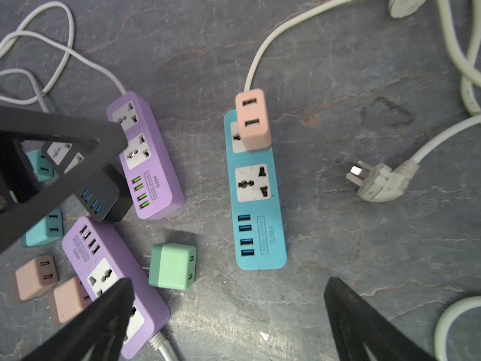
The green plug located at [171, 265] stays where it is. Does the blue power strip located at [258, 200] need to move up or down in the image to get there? Down.
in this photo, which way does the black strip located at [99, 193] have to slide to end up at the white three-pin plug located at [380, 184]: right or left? Right.
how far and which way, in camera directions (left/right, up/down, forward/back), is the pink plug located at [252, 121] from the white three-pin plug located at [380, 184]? 11.2 centimeters to the left, 5.0 centimeters up, 0.5 centimeters back.
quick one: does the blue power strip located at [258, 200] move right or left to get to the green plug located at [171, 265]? Left.
